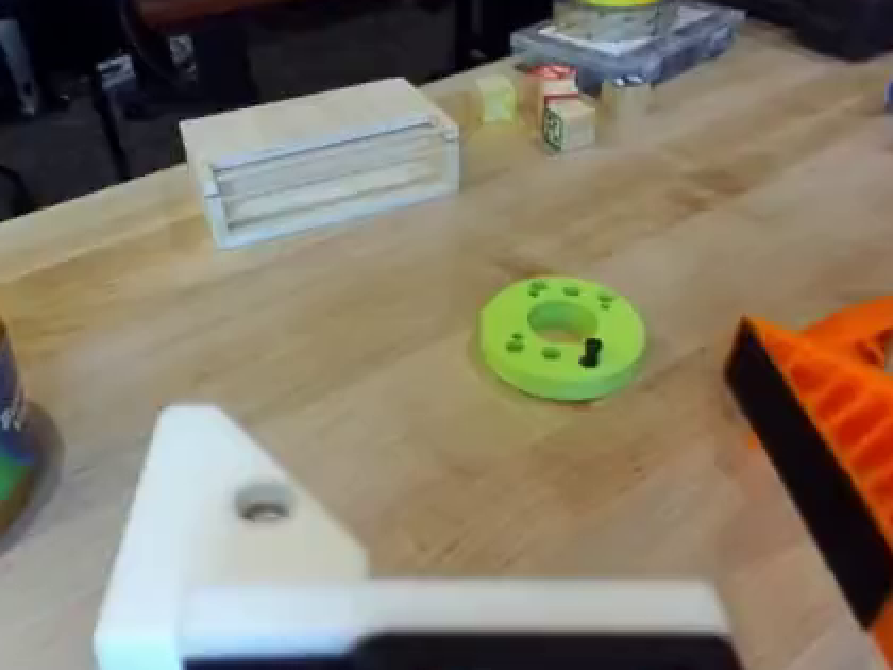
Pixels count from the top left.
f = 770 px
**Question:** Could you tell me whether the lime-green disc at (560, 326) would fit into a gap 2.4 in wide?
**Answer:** No.

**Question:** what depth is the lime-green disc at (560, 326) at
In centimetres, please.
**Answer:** Approx. 44.6 cm.

